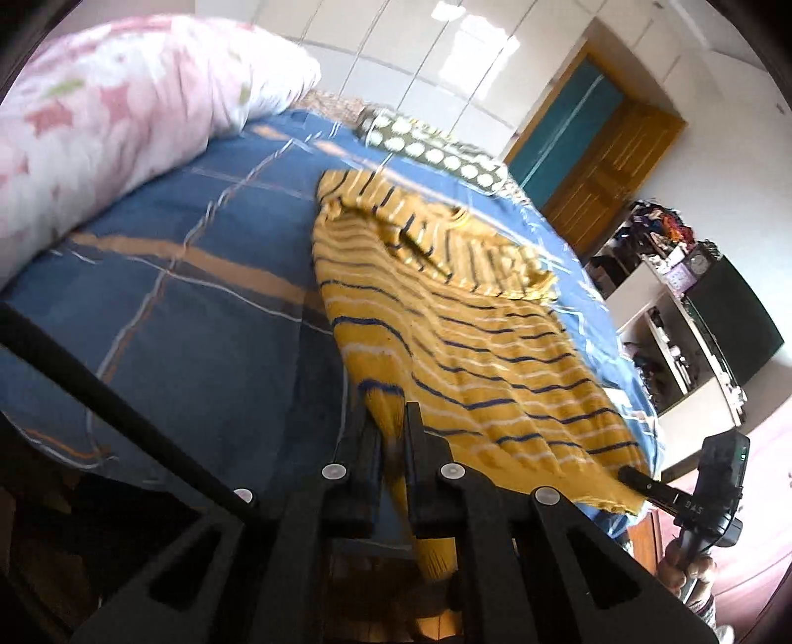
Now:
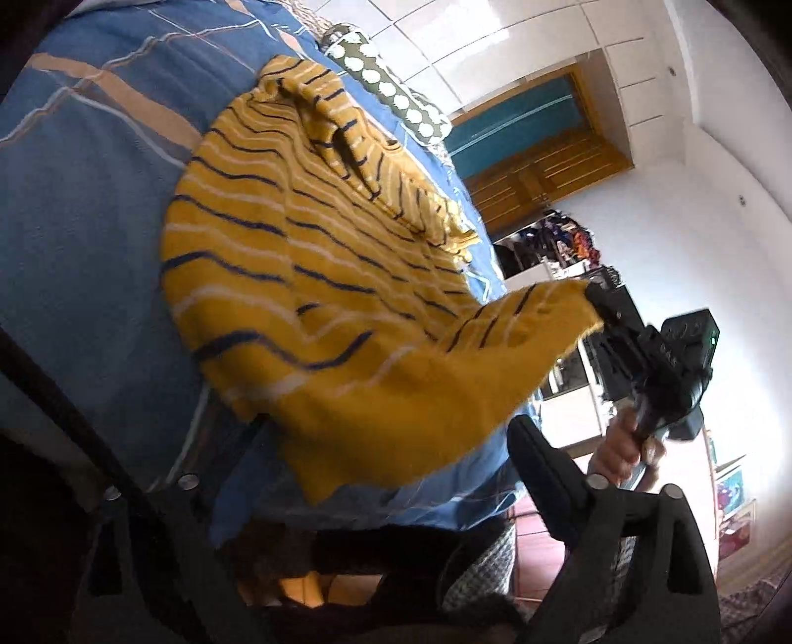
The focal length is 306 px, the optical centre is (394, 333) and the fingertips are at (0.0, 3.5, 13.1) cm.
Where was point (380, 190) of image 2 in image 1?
[453, 271]
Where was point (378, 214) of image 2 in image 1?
[456, 293]
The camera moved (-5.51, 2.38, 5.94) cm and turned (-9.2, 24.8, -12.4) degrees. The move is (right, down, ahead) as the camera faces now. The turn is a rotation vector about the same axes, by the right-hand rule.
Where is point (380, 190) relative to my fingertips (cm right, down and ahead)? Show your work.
In image 1: (453, 271)
Lens distortion: small
With the camera's turn undone = (453, 271) rotated by (9.2, -24.8, 12.4) degrees = (337, 217)
Parallax in x = 337 − 380 = -43 px
Pixels from centre = 337 − 394 = -57 px
Depth = (focal length × move right − pixels from centre × move ahead) ÷ parallax = (306 × (-5.51) − (-57) × 5.94) ÷ (-43) = (-1686.06 − (-338.58)) ÷ (-43) = -1347.48 ÷ (-43) = 31.3 cm
Right of the camera ≈ -1.5 cm
Down from the camera ≈ -15.7 cm
From the fingertips = (right, down, depth) − fingertips = (-1.5, -15.7, 31.3) − (0.0, 3.5, 13.1) = (-1.5, -19.2, 18.2) cm
Is that point where the fingertips would close? no
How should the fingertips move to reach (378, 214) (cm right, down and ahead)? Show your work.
In image 1: (456, 293)
Lens distortion: small
With the camera's turn undone = (456, 293) rotated by (9.2, -24.8, 12.4) degrees = (335, 241)
Parallax in x = 335 − 378 = -43 px
Pixels from centre = 335 − 394 = -59 px
Depth = (focal length × move right − pixels from centre × move ahead) ÷ parallax = (306 × (-5.51) − (-59) × 5.94) ÷ (-43) = (-1686.06 − (-350.46)) ÷ (-43) = -1335.6 ÷ (-43) = 31.1 cm
Right of the camera ≈ -1.7 cm
Down from the camera ≈ -12.8 cm
From the fingertips = (right, down, depth) − fingertips = (-1.7, -12.8, 31.1) − (0.0, 3.5, 13.1) = (-1.7, -16.3, 18.0) cm
Is that point where the fingertips would close? no
